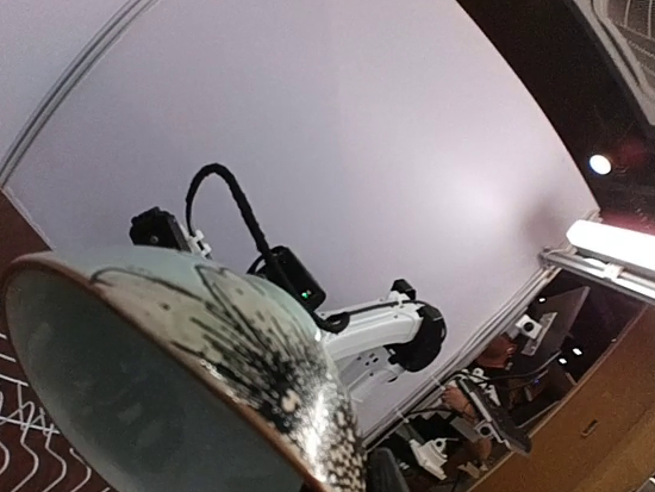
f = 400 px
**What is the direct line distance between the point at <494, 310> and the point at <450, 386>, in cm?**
20.3

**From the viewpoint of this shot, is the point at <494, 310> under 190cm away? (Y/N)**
Y

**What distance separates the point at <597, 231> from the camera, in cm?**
66.2

